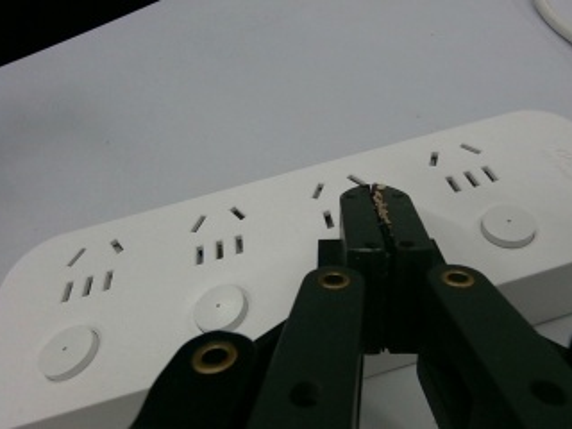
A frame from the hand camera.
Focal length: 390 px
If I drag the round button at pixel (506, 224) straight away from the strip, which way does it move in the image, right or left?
right
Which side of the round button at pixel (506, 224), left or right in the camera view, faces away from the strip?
right
